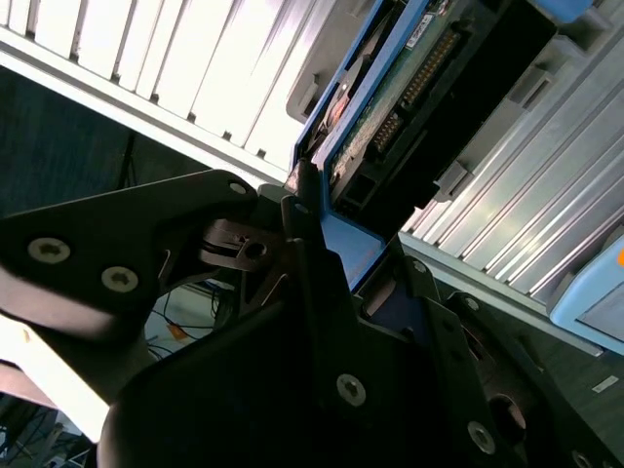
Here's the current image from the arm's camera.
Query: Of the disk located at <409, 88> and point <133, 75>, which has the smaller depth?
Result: The disk located at <409, 88>.
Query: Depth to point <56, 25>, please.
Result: 35.2 cm.
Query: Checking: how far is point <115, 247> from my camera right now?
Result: 7.7 cm.
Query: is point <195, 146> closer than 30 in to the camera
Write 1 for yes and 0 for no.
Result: 1
